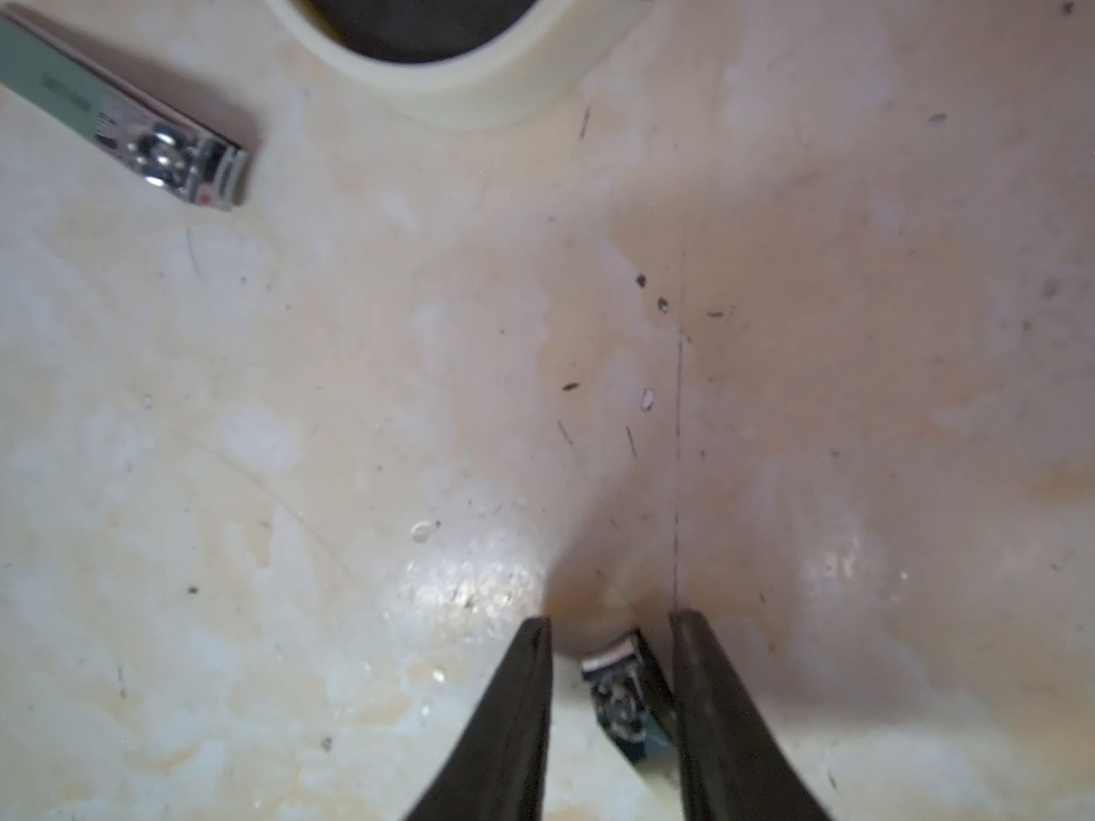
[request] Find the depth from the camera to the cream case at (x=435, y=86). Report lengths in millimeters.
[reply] 70
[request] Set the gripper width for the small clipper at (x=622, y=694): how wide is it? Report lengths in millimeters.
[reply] 16
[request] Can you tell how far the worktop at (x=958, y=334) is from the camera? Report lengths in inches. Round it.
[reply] 3
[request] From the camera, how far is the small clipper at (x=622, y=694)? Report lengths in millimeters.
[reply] 97
